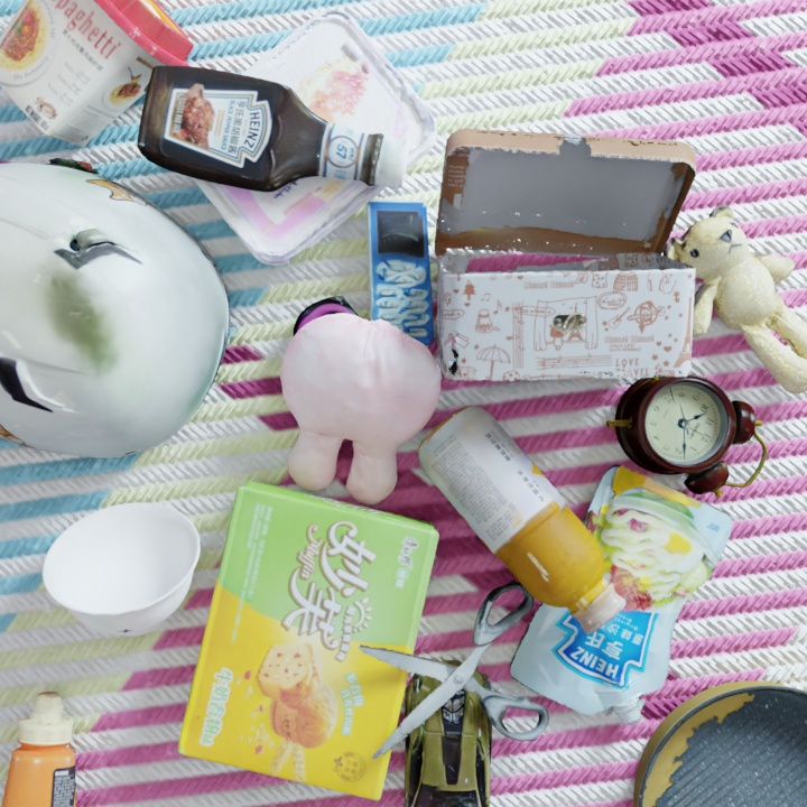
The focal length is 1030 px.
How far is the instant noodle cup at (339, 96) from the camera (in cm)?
80.7
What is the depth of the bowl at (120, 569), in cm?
79.0
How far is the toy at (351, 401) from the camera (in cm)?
78.3
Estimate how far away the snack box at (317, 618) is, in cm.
78.9
